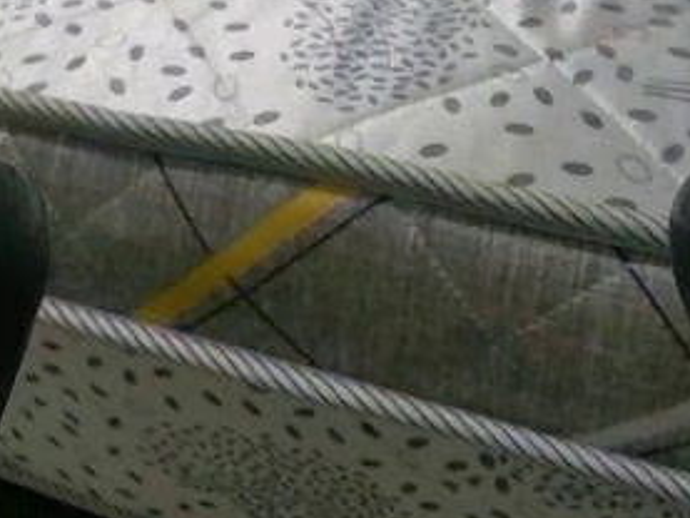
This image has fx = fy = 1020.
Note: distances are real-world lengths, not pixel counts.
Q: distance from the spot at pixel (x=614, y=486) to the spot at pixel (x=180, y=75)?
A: about 0.185 m
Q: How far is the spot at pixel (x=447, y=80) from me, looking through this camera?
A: about 0.323 m
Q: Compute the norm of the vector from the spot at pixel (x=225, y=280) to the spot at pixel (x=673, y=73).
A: about 0.156 m
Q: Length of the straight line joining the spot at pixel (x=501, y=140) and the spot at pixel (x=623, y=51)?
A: about 0.063 m
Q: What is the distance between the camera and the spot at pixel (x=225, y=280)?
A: about 0.313 m
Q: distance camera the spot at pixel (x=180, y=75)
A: about 0.329 m
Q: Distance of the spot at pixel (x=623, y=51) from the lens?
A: about 0.332 m
